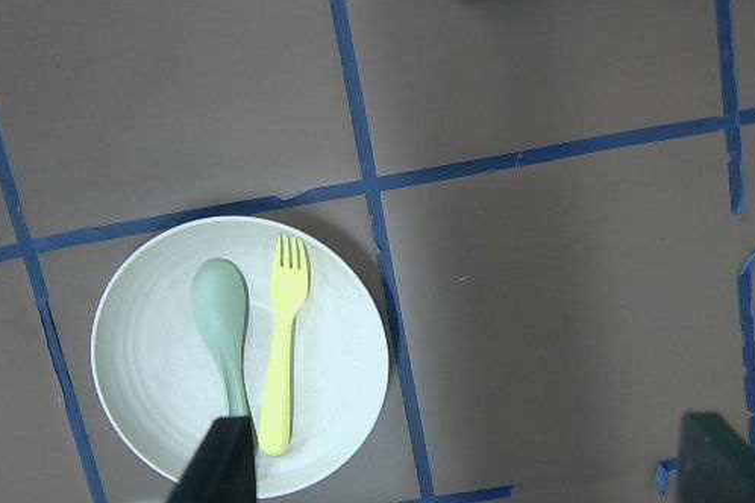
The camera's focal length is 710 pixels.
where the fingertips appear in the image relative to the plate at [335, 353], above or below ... Below.
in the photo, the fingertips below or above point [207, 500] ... Above.
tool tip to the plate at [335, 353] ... 34.5 cm.
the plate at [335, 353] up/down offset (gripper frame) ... Down: 9.6 cm.
